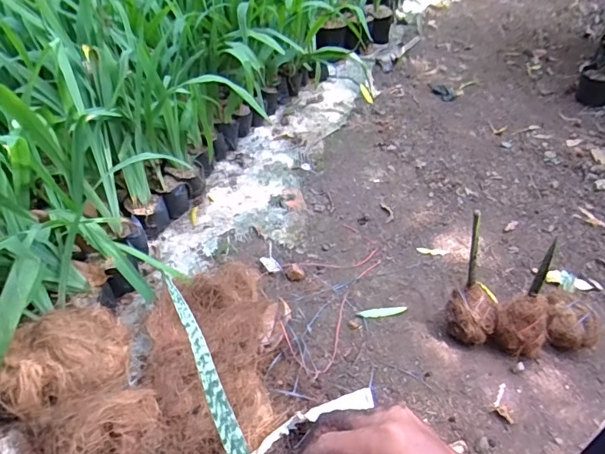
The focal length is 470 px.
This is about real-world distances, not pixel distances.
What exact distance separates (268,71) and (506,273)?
0.89 m

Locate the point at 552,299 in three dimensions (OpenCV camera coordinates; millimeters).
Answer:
(482, 140, 887)

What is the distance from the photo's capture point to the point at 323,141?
1.36 meters

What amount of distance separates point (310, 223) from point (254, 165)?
0.25 metres

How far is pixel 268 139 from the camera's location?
1.36m

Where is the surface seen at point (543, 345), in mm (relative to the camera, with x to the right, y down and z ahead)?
(468, 230, 891)

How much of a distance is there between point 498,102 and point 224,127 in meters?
0.95

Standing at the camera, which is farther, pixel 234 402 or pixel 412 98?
pixel 412 98

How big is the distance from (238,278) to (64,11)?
2.408 ft

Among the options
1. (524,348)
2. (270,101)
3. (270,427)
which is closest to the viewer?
(270,427)

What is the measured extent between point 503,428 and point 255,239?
0.61 metres

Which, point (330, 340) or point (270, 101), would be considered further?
point (270, 101)

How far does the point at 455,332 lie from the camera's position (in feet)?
2.87

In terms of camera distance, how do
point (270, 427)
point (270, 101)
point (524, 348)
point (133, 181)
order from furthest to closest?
1. point (270, 101)
2. point (133, 181)
3. point (524, 348)
4. point (270, 427)

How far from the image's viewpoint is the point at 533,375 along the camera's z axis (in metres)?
0.85

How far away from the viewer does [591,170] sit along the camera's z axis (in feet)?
4.21

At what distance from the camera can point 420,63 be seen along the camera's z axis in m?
1.83

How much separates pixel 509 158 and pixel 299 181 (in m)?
0.63

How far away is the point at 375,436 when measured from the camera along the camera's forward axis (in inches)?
11.39

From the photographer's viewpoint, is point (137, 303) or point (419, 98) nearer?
point (137, 303)

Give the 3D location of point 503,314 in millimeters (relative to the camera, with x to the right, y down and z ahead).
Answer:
(373, 162, 858)

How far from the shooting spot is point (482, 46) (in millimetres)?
1940

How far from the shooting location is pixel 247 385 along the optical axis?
74.9cm
